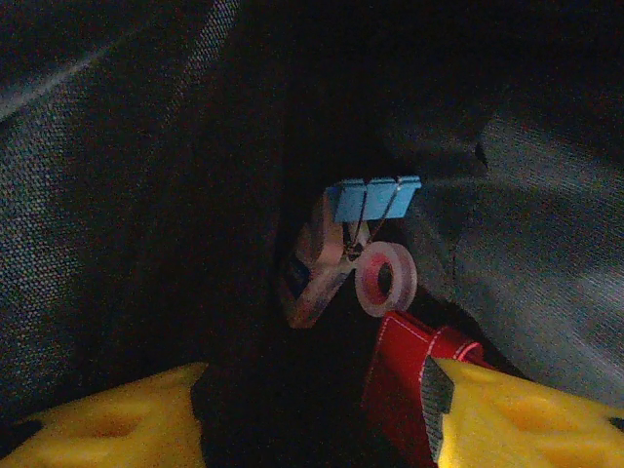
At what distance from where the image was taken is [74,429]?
6.3 centimetres

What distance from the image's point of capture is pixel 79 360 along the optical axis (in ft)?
0.246

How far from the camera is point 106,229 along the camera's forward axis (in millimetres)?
73

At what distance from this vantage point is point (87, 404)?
6.9 centimetres

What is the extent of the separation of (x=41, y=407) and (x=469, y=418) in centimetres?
7.7

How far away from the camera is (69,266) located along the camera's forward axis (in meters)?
0.069

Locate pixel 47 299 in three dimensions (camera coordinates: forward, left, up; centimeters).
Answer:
(6.8, 4.7, -1.1)

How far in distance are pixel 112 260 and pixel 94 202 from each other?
0.041 feet

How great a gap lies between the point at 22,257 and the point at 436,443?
0.089 meters

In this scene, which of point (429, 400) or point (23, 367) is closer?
point (23, 367)

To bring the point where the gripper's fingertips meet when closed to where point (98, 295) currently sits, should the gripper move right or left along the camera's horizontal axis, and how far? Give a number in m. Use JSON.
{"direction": "left", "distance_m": 0.044}

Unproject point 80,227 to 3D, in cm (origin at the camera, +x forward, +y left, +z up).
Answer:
(6.9, 4.2, 0.2)

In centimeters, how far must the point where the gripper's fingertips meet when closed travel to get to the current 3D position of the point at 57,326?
5.7

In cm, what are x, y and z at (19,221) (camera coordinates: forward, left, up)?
(6.3, 4.9, 0.3)

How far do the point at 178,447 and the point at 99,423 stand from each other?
15 mm

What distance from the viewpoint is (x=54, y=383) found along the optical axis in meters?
0.071

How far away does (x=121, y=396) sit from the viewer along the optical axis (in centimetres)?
7.2

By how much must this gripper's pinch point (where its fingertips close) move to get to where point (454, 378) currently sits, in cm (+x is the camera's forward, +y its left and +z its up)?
(-1.7, -2.6, 0.6)

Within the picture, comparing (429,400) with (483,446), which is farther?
(429,400)

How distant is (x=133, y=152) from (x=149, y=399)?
46 millimetres

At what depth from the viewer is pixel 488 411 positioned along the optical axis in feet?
0.212

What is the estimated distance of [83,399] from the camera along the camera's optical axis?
0.232 ft

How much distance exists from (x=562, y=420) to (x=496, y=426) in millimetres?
14
